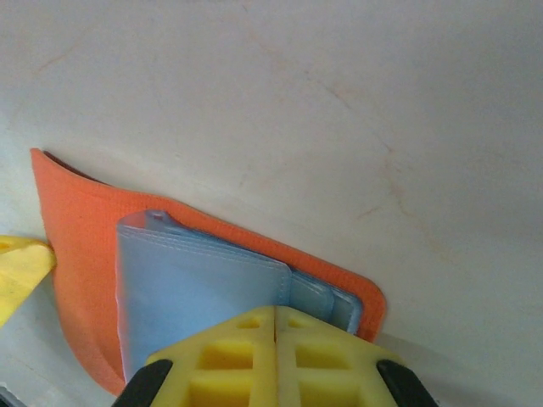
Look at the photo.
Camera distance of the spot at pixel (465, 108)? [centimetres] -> About 6.3 cm.
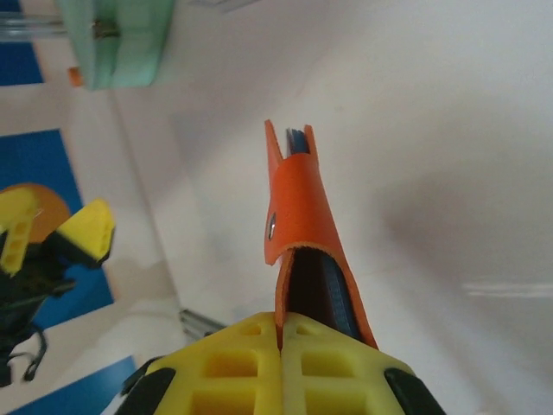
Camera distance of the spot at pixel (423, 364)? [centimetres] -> About 20.3 cm.
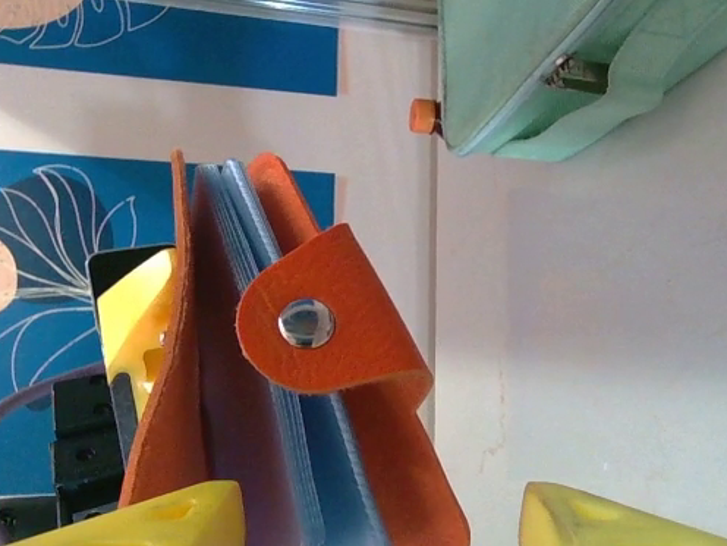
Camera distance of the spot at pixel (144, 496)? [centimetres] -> About 10.6 cm.
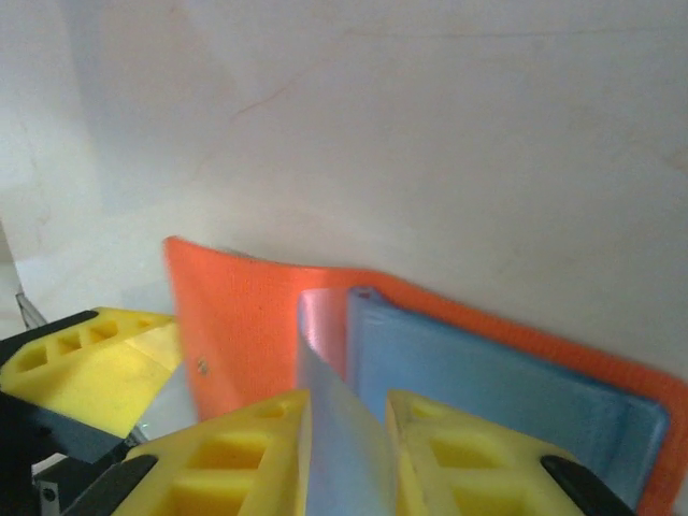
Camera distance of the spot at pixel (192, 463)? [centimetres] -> About 6.4 cm.
